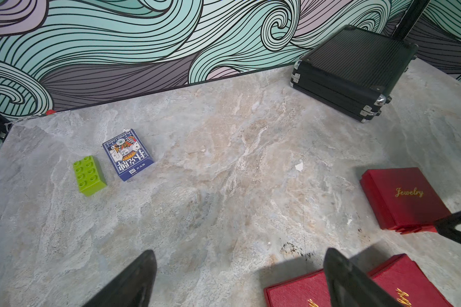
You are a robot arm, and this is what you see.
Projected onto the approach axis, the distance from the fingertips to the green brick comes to one hundred eighty-six millimetres.
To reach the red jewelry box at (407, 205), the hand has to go right.
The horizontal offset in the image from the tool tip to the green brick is two hundred fifty-six millimetres to the left.
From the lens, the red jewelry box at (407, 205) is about two hundred fifty-seven millimetres away.
